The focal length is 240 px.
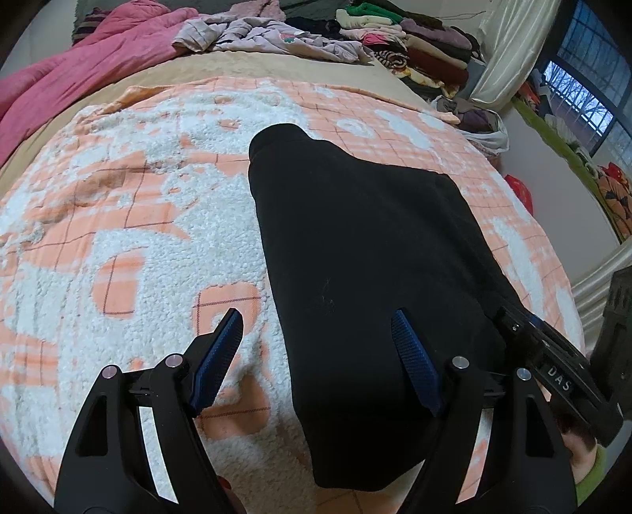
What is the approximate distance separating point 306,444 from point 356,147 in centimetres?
32.1

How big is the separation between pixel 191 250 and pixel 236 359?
8.8 cm

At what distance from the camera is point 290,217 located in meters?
0.16

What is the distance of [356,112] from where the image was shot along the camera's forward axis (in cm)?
38.1

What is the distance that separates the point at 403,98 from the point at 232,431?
74.3cm

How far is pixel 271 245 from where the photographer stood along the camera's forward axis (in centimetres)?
16.0

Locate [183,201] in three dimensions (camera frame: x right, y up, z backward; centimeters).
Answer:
(-11.8, 4.5, -19.0)

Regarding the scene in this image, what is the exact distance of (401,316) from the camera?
10.1 cm

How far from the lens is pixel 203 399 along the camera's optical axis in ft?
0.20

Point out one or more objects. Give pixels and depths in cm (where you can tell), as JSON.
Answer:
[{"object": "black garment", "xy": [355, 237]}, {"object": "pink quilt", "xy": [79, 71]}, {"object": "orange-and-white fleece blanket", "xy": [138, 237], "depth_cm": 16.0}]

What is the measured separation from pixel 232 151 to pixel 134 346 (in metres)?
0.21

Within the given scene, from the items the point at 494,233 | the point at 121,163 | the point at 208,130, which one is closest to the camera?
the point at 121,163

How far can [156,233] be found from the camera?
0.547 feet

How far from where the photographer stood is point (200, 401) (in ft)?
0.20

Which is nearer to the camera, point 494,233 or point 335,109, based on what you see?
point 494,233

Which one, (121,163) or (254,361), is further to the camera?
(121,163)

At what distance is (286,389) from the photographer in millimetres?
133

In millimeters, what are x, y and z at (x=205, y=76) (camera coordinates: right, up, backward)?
(-236, 379, -384)
